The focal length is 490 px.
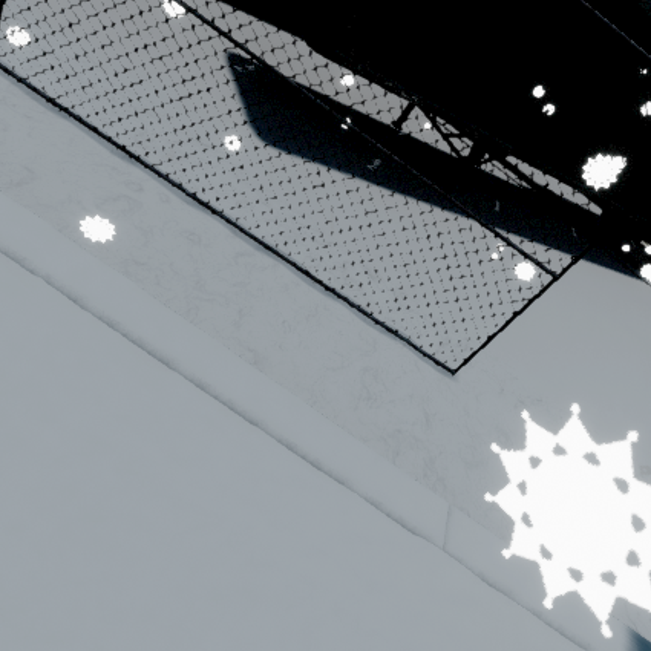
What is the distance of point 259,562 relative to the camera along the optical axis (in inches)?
104

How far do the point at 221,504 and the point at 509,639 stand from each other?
6.26ft

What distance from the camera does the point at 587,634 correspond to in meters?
3.35

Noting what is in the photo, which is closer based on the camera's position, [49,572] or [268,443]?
[49,572]

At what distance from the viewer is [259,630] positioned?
96.6 inches

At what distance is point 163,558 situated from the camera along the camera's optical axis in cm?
245

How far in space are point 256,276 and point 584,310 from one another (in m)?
6.79

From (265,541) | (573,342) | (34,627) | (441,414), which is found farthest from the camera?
(573,342)

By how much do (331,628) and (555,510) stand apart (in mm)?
2426

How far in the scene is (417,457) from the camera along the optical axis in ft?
12.7

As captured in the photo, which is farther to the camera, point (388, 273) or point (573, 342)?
point (573, 342)

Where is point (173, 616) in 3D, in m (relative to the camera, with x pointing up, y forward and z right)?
(-1.20, 2.33, -0.62)

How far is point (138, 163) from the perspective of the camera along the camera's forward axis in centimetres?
438

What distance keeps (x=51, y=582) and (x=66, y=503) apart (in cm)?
31

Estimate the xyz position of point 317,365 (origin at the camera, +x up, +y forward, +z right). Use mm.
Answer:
(-286, 3941, -43)

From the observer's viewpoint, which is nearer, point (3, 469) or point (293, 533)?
point (3, 469)

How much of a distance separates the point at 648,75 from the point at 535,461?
6571 mm

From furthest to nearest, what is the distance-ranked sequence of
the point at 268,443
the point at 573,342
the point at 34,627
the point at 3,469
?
the point at 573,342 > the point at 268,443 > the point at 3,469 > the point at 34,627

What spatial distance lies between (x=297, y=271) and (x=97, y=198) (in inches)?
67.8

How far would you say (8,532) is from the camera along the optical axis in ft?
7.32

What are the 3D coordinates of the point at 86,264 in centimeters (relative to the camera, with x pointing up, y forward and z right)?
(41, 318, -147)

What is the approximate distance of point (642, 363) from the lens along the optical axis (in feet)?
27.1

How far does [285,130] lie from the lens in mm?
6776
